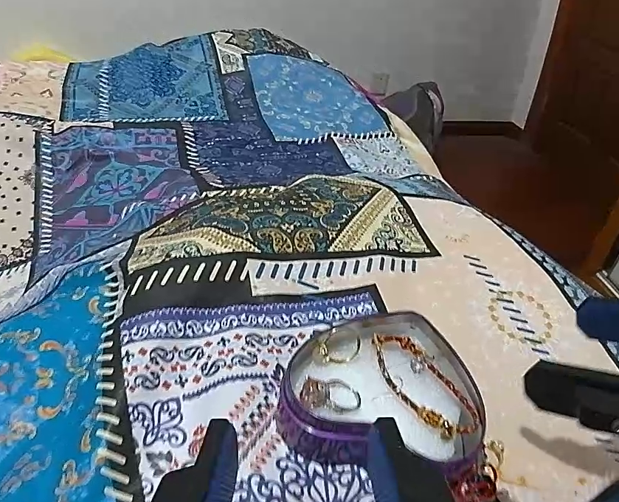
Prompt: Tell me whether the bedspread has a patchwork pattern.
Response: Yes, the bedspread has a patchwork pattern.

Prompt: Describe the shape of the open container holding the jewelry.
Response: The container is heart-shaped.

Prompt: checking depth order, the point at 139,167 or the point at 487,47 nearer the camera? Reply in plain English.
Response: Out of the point at 139,167 and the point at 487,47, closest to the camera is the point at 139,167.

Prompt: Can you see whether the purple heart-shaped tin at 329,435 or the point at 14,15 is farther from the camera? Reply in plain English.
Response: Given the purple heart-shaped tin at 329,435 and the point at 14,15, the farther one from the lens is the point at 14,15.

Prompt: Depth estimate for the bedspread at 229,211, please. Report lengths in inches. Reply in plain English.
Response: The estimated depth of the bedspread at 229,211 from the camera is 13.4 in.

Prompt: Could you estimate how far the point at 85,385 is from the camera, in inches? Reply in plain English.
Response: As far as I can tell, the point at 85,385 is 8.9 in from the camera.

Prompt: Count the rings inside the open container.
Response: Two rings.

